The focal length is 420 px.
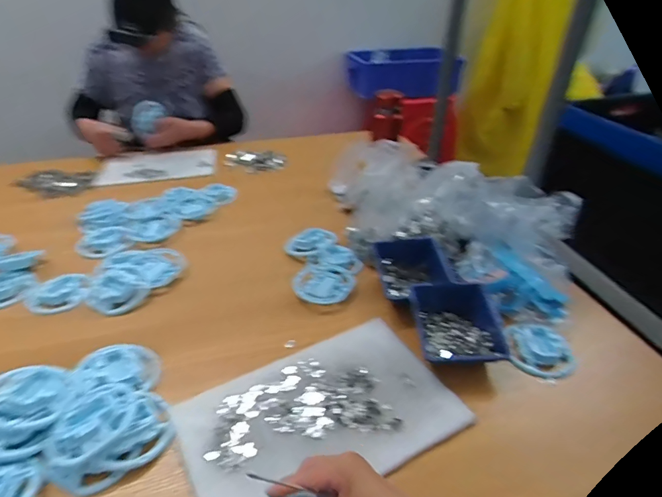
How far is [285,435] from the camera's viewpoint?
0.516 m

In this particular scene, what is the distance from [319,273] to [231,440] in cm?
33.2

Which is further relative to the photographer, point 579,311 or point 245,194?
point 245,194

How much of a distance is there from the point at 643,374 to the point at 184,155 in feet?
3.747

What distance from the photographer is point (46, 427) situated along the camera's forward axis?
0.494 m

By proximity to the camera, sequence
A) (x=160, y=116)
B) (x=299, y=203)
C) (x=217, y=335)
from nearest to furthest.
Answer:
(x=217, y=335) < (x=299, y=203) < (x=160, y=116)

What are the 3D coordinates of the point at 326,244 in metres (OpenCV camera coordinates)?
(-0.010, -0.009, 0.824)

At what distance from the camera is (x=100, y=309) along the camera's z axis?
2.289 ft

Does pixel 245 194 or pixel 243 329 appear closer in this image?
pixel 243 329

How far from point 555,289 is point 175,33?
47.81 inches

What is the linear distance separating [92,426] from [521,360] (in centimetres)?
56.6

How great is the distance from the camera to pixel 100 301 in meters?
0.705

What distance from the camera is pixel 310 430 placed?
0.521 metres

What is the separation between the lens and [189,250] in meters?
0.845

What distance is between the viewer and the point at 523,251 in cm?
67.7

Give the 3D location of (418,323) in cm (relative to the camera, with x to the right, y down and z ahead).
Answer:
(13.3, 11.3, 63.3)

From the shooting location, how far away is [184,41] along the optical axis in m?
1.260

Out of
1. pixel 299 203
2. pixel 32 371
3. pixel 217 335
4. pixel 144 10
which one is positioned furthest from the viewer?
pixel 144 10

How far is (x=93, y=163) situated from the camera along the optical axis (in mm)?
1186

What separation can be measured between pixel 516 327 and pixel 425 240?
20.8 centimetres

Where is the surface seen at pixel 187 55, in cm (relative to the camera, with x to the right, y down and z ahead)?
(-44.1, -59.3, 128.1)

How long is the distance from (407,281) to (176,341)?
0.398 m
